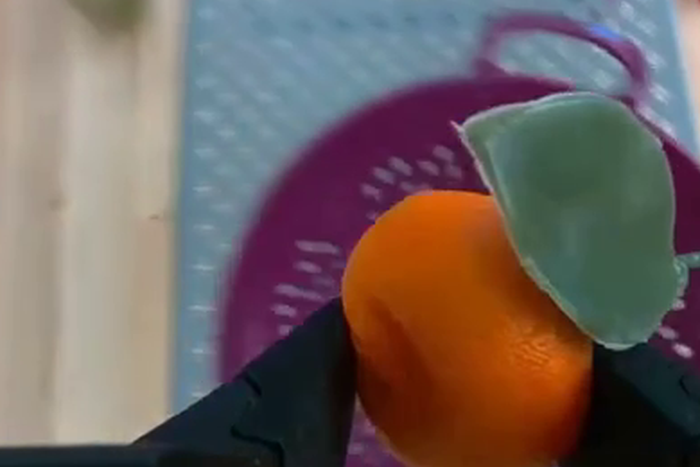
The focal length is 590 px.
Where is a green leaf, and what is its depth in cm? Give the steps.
Location: (584, 216)
Edge pixels: (525, 266), (661, 147)
Size in pixels = sqrt((661 - 525)^2 + (266 - 147)^2) = 181 px
Actual size: about 2.4 cm
Distance from the camera = focal length * actual size / size in pixels = 590 * 2.4 / 181 = 7.8 cm
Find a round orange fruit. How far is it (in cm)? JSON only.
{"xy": [456, 349], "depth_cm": 8.0}
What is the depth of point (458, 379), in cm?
8.0
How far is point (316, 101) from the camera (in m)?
0.38
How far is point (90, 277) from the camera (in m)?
0.36
